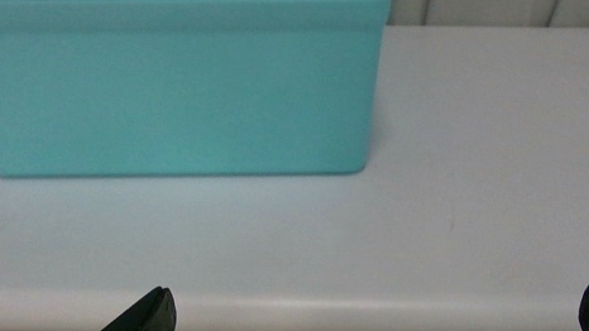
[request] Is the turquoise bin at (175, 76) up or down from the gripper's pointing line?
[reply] Down
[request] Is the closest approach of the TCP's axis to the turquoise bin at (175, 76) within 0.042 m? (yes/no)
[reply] No
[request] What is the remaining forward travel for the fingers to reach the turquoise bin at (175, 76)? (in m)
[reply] About 0.205 m
